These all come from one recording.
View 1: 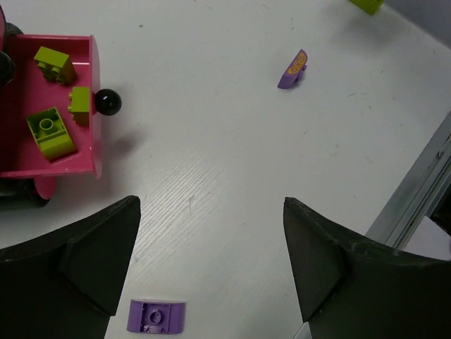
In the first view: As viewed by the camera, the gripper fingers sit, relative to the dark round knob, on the right.
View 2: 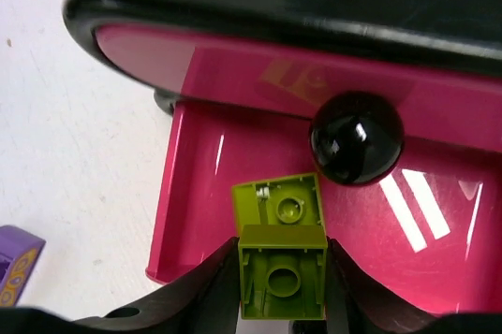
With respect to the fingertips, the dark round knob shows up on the right side of the frame.
